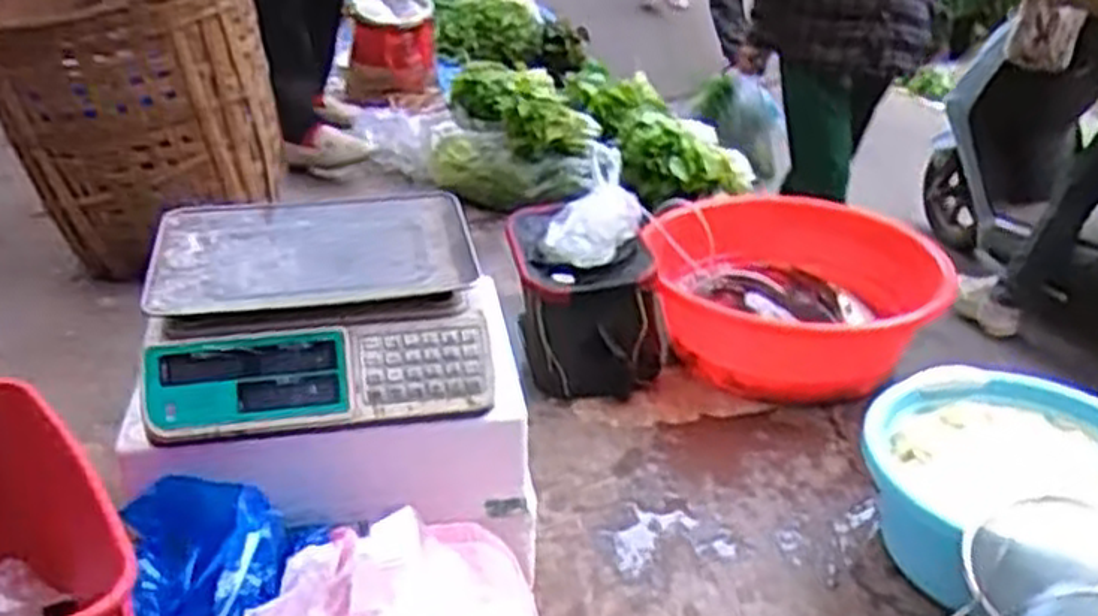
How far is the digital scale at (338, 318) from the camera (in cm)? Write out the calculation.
Edge pixels: (142, 342), (482, 309)
True size ≈ 36.2 cm
Apparent size = sqrt((482 - 142)^2 + (342 - 309)^2) = 342 px
Focal length ≈ 1010 px
Depth = focal length * true size / apparent size = 1010 * 36.2 / 342 = 106.9 cm
